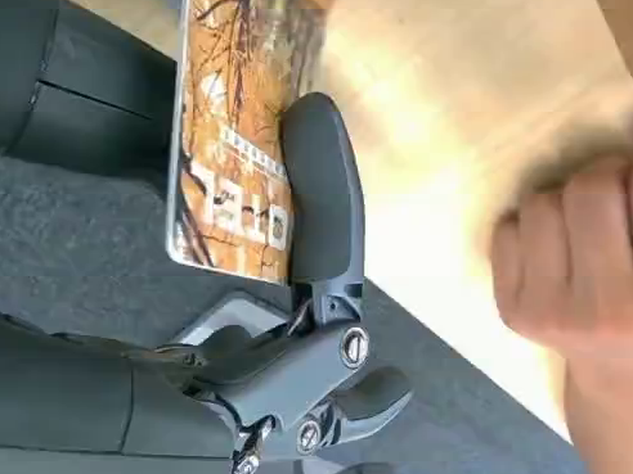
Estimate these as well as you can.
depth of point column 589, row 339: 23 centimeters
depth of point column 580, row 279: 22 centimeters
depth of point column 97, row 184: 111 centimeters
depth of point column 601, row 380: 28 centimeters
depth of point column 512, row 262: 25 centimeters
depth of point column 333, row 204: 13 centimeters
